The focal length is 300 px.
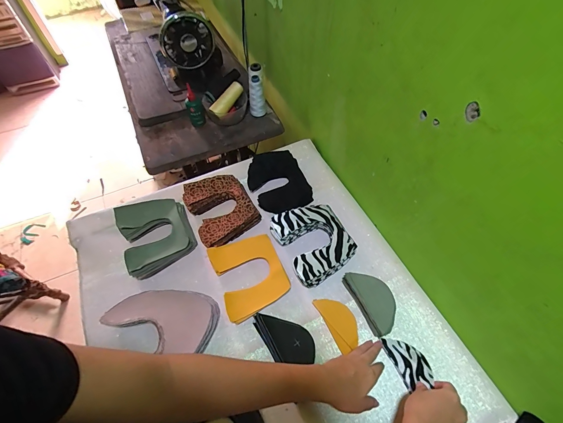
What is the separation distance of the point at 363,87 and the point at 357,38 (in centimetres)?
7.7

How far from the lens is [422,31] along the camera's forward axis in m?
0.394

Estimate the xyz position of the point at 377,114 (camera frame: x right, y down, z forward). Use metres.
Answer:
(0.168, -0.170, 0.525)

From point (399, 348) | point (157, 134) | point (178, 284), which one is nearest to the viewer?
point (399, 348)

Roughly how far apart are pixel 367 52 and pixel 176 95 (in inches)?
24.91

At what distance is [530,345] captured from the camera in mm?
413

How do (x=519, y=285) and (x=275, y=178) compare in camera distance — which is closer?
(x=519, y=285)

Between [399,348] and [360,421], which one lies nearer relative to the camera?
[360,421]

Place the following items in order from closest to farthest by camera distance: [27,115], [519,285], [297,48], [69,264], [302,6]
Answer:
[519,285], [302,6], [297,48], [69,264], [27,115]

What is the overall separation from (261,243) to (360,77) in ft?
1.181

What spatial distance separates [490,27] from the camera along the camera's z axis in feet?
1.059

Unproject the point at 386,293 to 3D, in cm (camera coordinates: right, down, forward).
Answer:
(18.8, 14.8, 54.1)

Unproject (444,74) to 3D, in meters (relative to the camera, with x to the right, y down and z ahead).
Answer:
(0.206, -0.174, 0.381)

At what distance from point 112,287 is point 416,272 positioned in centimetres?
60.5

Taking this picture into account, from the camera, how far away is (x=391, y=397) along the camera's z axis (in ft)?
1.567

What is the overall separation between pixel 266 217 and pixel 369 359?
36.0cm

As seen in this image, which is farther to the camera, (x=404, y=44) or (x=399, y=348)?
(x=399, y=348)

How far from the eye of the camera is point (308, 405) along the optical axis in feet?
1.552

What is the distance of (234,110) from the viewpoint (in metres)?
0.851

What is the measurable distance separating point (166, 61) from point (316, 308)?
0.935 metres

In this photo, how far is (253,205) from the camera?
2.216 ft

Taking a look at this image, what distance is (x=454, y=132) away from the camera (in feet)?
1.296

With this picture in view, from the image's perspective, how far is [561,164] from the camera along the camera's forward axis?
0.295 metres
